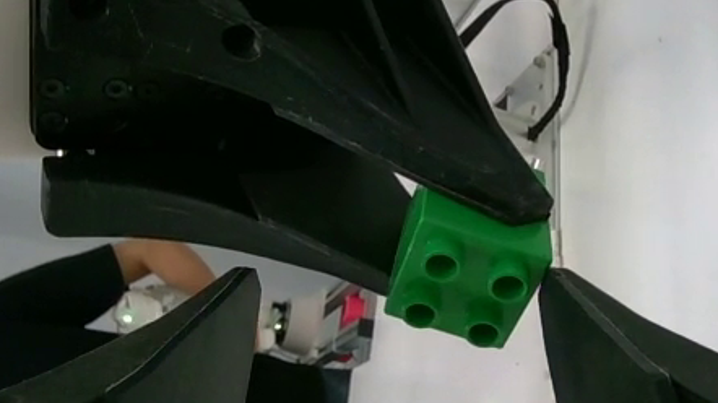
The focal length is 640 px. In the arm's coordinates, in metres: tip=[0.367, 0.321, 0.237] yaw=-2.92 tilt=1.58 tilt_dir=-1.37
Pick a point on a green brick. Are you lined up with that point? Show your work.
Green brick: pixel (470, 268)
Where the gripper would land if lowered vertically: (422, 284)
Gap right in the picture: about 0.008 m
Gap up in the picture: about 0.001 m
Picture right, in the arm's axes = (cos(yaw), sin(yaw)) = (cos(-2.92), sin(-2.92)) = (-0.976, -0.220)
Picture up, in the arm's axes = (-sin(yaw), cos(yaw)) = (0.220, -0.976)
Move = gap right * picture right + gap up * picture up = 0.008 * (-0.976, -0.220) + 0.001 * (0.220, -0.976) = (-0.008, -0.003) m
New position = tip + move = (0.367, 0.321) + (-0.008, -0.003) = (0.359, 0.318) m
Distance to move = sqrt((-0.008)^2 + (-0.003)^2) = 0.009 m
Lined up (within 0.02 m)? 0.009 < 0.02, so yes
